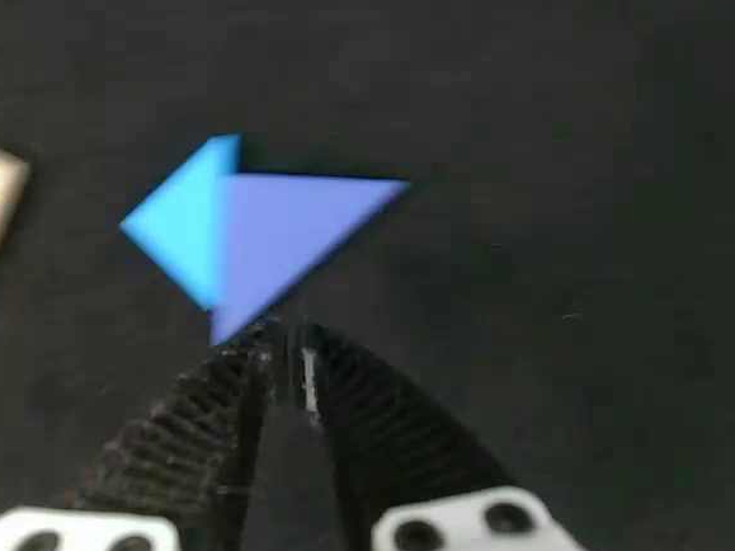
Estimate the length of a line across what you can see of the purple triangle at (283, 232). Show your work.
Physical span ≈ 3.2 cm
Edges: (235, 176), (312, 266)
Span in the image = sqrt((312 - 235)^2 + (266 - 176)^2) = 118 px
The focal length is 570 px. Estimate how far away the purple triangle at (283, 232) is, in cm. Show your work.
Distance from the camera = focal length * physical span / span in the image = 570 * 3.2 / 118 = 15.5 cm
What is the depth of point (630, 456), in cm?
19.6
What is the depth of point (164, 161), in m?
0.159
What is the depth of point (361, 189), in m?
0.157
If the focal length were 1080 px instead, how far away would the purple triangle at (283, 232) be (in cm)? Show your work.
Distance from the camera = focal length * physical span / span in the image = 1080 * 3.2 / 118 = 29.3 cm
